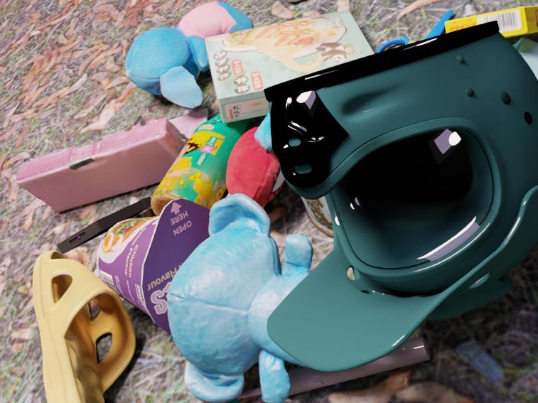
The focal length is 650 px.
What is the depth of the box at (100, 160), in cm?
85.7
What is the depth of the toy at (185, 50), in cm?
93.0
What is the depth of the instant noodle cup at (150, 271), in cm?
66.2
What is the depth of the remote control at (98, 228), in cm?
74.5
